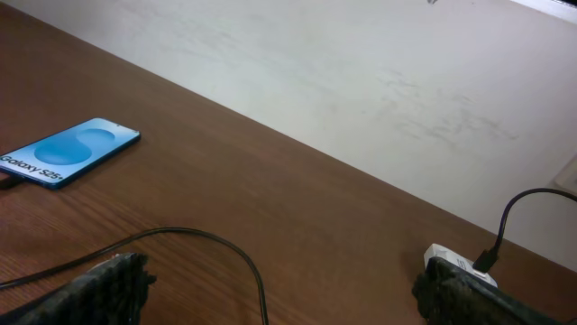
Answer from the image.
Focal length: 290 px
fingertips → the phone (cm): 37
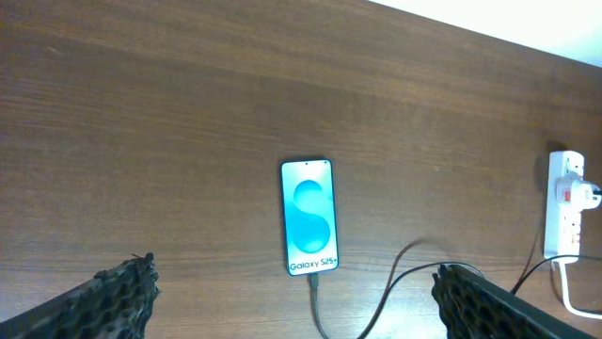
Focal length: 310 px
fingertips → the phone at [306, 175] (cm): 33
